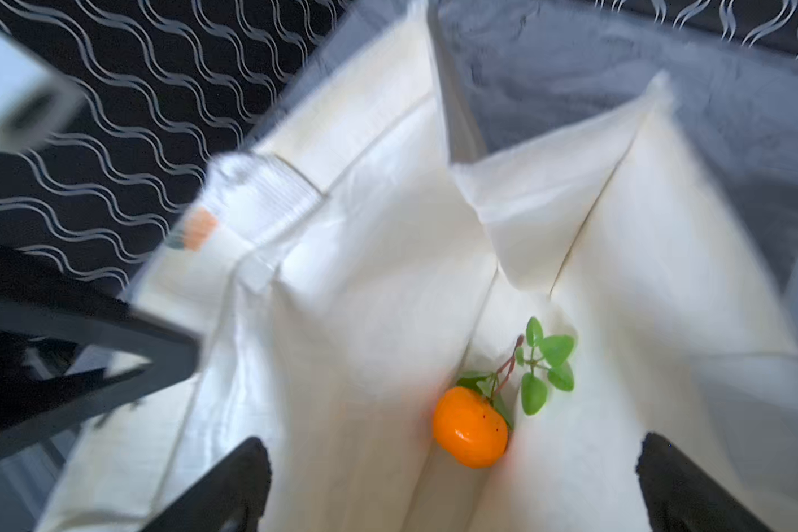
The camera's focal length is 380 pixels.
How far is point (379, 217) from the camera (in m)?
0.191
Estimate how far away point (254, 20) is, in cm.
53.4
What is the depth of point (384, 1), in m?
0.581
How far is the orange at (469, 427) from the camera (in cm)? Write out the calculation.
Actual span ≈ 4.6 cm
Opposite edges: (447, 450), (491, 406)
Span in pixels = √((491 − 447)² + (450 − 406)²) = 62 px
Depth = focal length × actual span / span in pixels = 380 × 4.6 / 62 = 28.2 cm
